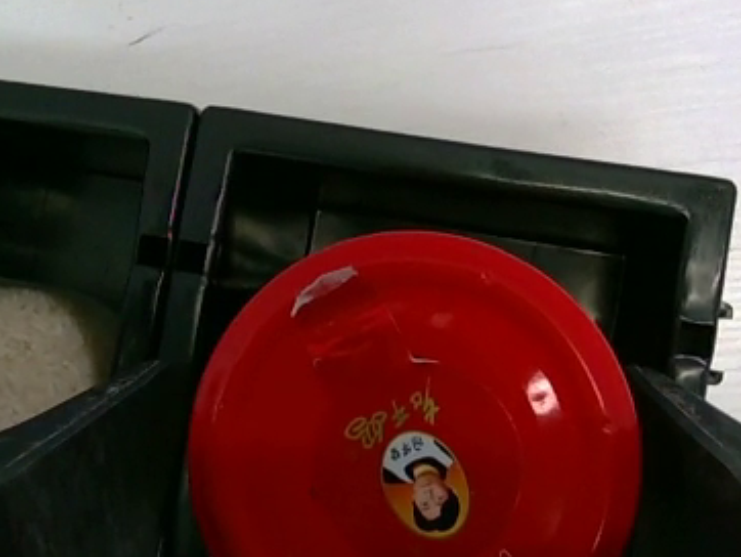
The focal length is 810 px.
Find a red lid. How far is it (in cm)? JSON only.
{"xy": [412, 445], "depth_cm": 12.2}
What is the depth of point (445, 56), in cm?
25.7
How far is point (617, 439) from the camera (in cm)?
12.0
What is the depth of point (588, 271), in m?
0.243
